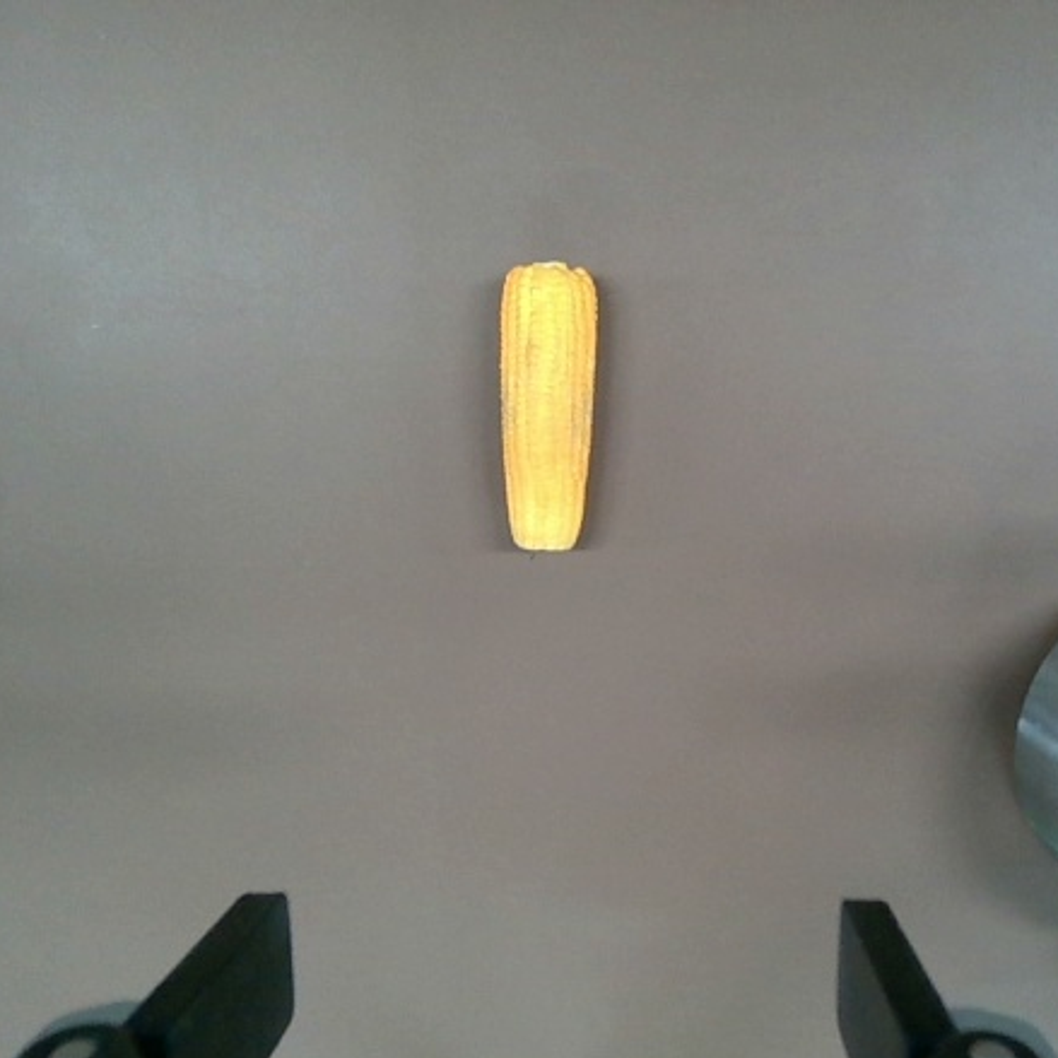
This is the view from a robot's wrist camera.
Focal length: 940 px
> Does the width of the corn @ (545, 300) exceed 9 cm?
no
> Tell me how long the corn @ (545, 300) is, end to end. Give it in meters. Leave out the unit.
0.151
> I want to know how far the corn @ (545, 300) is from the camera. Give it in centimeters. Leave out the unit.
48.1
